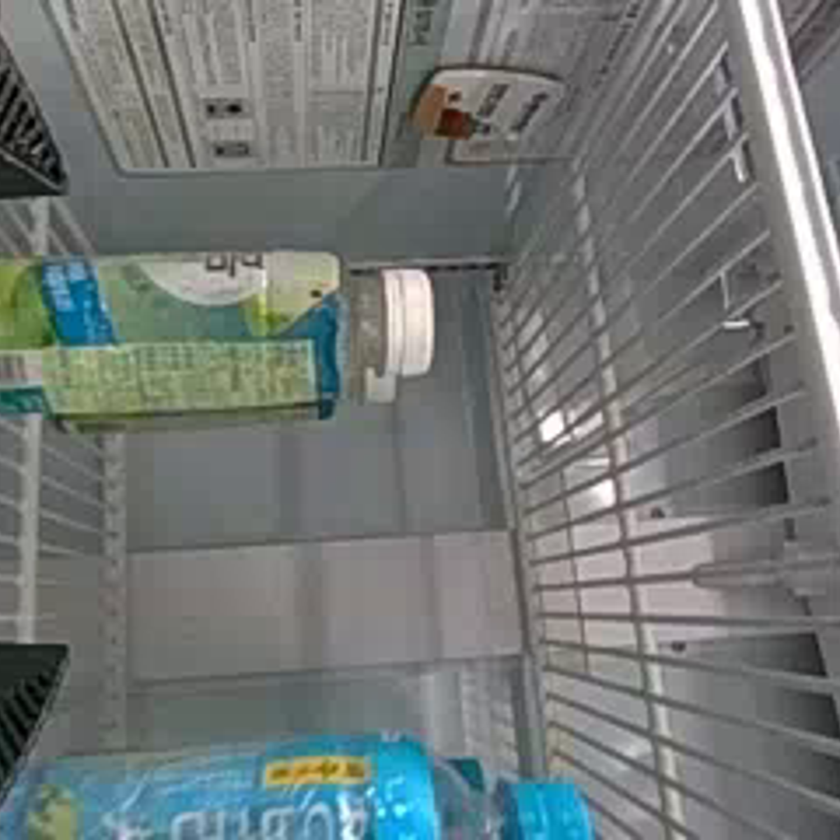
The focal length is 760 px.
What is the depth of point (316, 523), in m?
0.543
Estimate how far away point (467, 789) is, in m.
0.224
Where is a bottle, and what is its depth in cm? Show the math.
Pixel: (148, 341)
Endpoints: (171, 257), (177, 425)
Apparent size = sqrt((177 - 171)**2 + (425 - 257)**2) = 168 px
True size ~ 6.3 cm
Distance from the camera = focal length * true size / apparent size = 760 * 6.3 / 168 = 28.5 cm
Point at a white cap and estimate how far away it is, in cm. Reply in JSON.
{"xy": [404, 281], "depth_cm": 27.9}
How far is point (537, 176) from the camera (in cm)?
44.3
